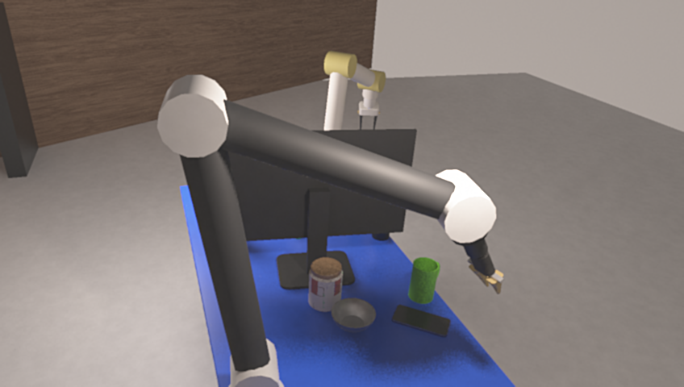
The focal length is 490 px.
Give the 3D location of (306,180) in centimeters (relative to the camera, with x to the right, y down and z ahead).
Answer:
(-9.4, -3.6, 132.7)

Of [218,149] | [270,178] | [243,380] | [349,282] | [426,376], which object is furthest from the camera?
[349,282]

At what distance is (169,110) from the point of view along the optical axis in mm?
672

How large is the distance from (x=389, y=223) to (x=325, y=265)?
0.26 metres

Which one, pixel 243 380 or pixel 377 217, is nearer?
pixel 243 380

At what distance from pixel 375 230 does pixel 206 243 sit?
716mm

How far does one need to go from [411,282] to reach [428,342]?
7.12 inches

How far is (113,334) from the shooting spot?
207.8 cm

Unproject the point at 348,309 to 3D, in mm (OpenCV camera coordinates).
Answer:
(16, 307, 1307)

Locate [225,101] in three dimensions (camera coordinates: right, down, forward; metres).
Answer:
(-0.173, -0.137, 0.731)

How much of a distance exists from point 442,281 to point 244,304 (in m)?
1.82

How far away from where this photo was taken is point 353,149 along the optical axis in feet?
2.61

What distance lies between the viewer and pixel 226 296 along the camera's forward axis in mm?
856

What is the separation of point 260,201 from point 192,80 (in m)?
0.63

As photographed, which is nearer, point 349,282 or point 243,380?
point 243,380

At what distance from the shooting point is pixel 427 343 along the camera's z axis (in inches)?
48.51

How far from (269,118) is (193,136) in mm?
118

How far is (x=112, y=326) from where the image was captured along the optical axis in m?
2.12

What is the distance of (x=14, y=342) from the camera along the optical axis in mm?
2011

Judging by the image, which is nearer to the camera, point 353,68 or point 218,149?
point 218,149

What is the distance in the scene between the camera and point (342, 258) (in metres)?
1.52

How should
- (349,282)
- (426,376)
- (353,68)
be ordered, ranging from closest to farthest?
(426,376), (349,282), (353,68)

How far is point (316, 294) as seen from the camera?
1289mm
